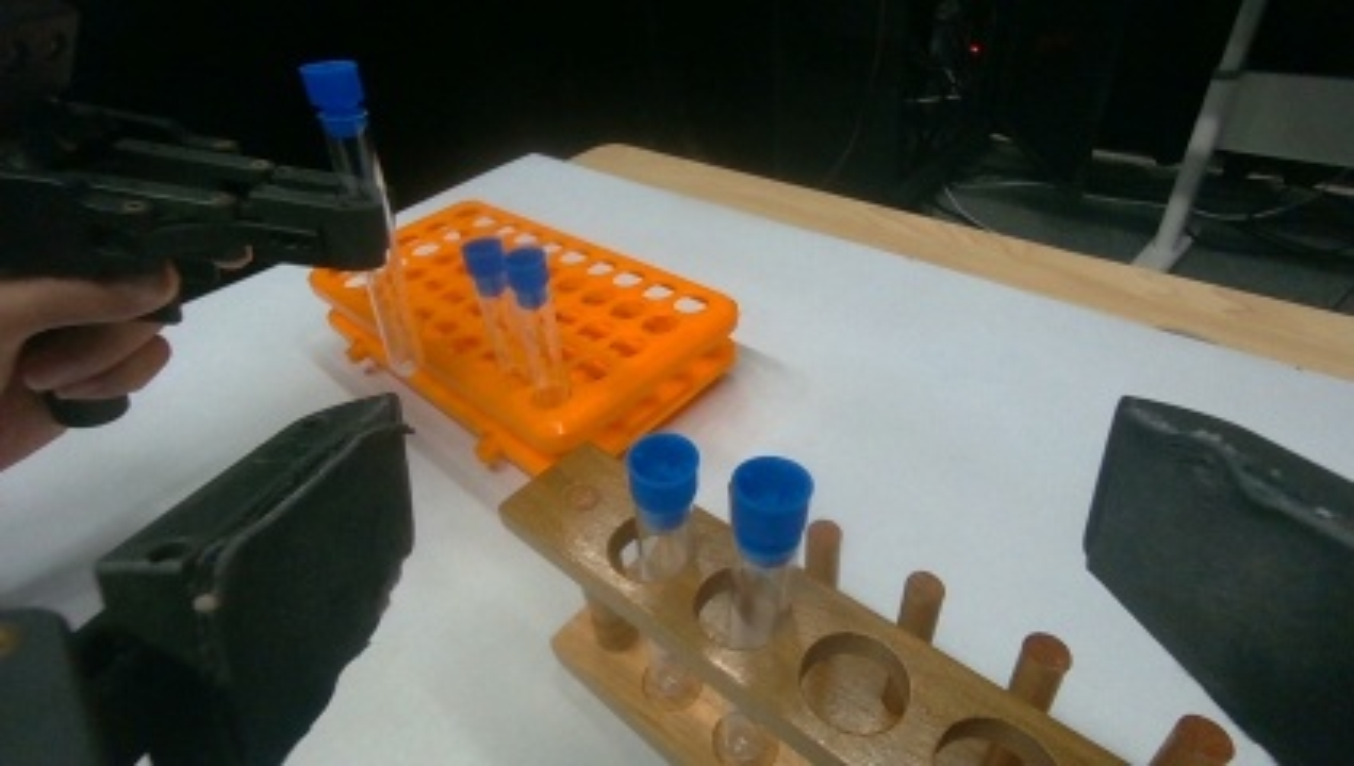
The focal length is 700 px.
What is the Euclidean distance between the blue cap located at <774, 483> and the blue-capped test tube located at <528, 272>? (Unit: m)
0.142 meters
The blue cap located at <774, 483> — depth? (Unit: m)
0.146 meters
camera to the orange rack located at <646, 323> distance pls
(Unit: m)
0.336 meters
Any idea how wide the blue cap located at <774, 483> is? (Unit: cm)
1.4 centimeters
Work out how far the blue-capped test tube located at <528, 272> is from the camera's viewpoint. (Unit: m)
0.251 meters
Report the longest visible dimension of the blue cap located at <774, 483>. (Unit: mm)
22 millimeters
